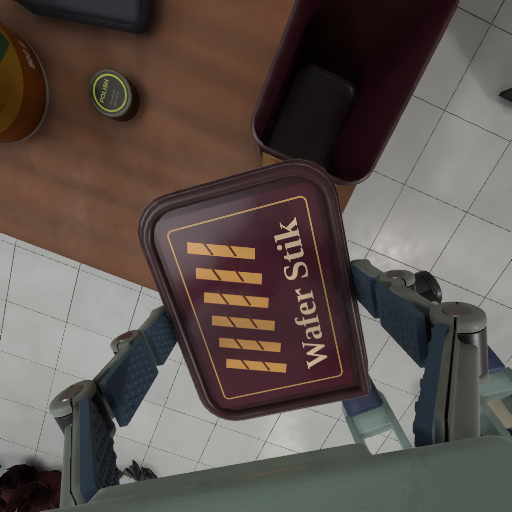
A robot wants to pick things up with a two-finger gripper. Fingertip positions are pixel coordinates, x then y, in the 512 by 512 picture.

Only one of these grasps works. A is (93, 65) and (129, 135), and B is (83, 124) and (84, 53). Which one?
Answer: A

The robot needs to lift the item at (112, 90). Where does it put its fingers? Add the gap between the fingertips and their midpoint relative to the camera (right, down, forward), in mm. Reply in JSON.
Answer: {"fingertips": [[106, 126], [129, 69]], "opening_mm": 76, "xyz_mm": [-177, -202, 327]}

